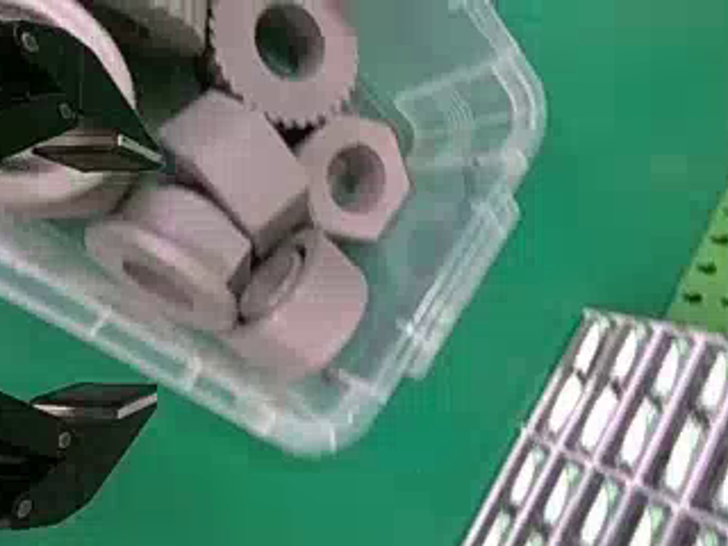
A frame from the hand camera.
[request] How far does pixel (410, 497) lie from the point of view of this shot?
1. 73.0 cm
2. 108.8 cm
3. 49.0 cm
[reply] 3.
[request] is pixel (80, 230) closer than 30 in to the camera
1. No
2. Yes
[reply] 2.
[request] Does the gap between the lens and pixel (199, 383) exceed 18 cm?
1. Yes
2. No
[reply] 1.
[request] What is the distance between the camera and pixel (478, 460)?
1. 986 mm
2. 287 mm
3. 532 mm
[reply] 3.
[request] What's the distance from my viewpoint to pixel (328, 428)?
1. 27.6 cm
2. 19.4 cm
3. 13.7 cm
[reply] 1.
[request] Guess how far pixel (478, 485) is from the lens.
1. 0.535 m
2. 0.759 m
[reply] 1.
